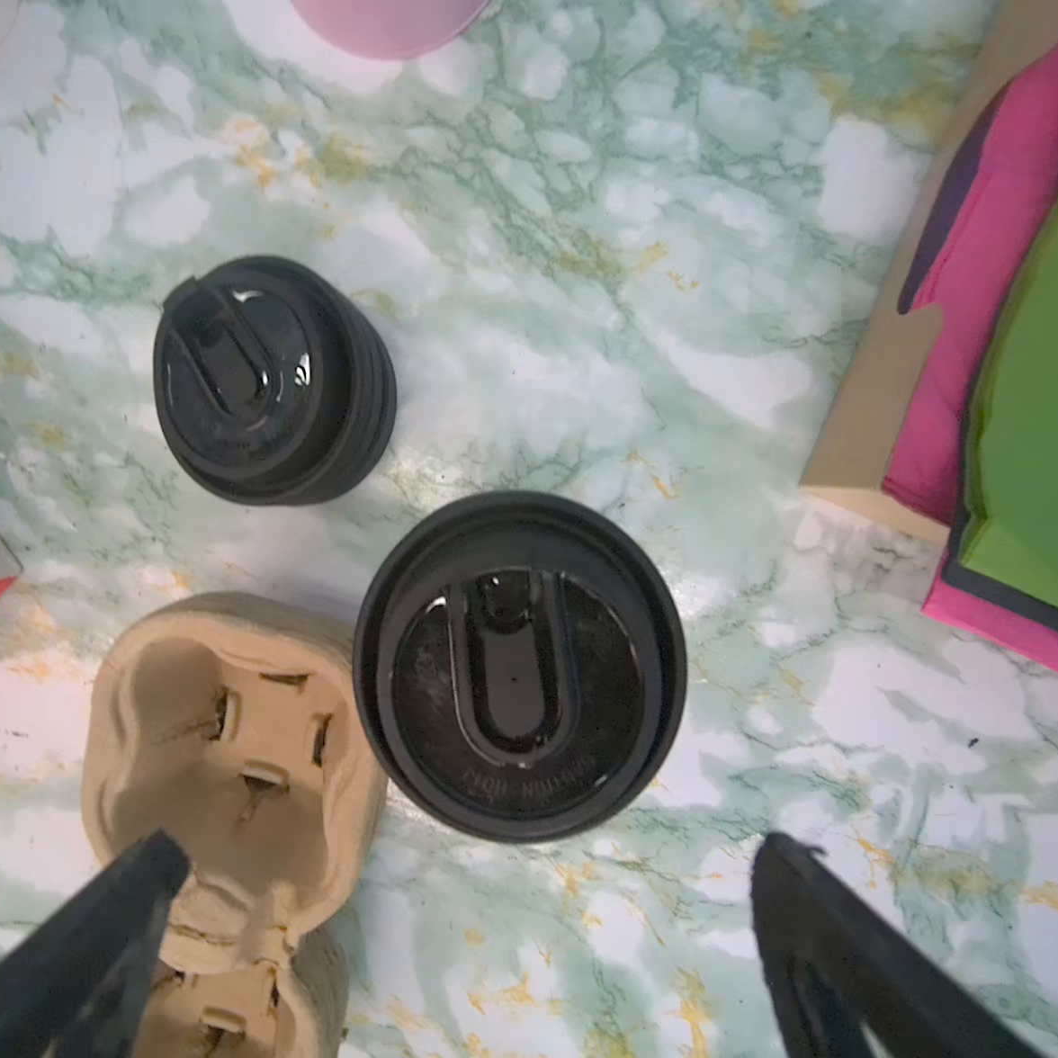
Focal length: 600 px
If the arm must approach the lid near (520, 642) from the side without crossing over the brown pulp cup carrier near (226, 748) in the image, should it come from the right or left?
right
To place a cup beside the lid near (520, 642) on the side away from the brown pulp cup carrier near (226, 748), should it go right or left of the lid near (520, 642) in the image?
right
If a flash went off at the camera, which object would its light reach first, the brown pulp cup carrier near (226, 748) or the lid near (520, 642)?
the lid
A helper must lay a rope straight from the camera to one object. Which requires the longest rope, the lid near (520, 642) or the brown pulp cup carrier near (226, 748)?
the brown pulp cup carrier
